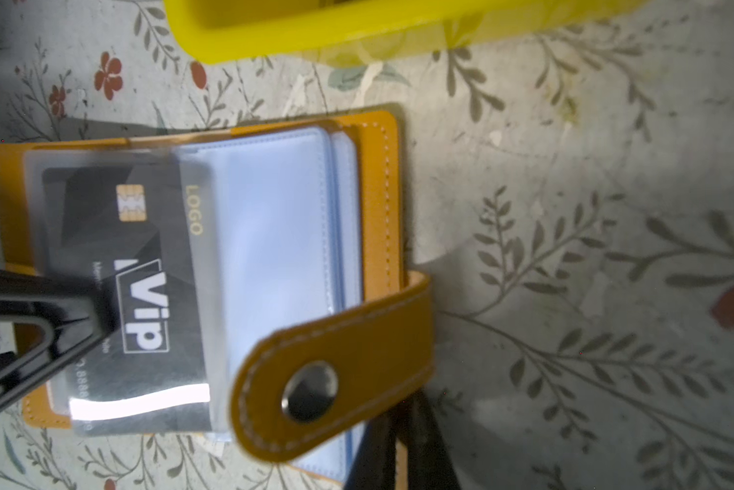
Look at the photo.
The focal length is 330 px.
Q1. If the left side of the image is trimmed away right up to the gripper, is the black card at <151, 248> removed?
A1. Yes.

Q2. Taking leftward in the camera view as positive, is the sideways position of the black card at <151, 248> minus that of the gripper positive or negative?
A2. Positive.

